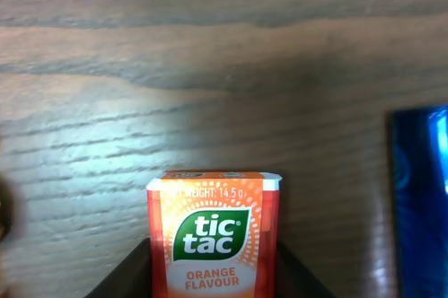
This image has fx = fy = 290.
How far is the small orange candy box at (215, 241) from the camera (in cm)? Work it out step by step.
Actual size ≈ 3.6 cm
Edges: (151, 241), (276, 241)
Size in the image = 276 - 151 = 125 px
Distance = focal length × actual size / size in the image = 290 × 3.6 / 125 = 8.4 cm
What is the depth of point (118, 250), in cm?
10.1
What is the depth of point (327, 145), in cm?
10.1
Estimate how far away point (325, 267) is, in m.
0.10
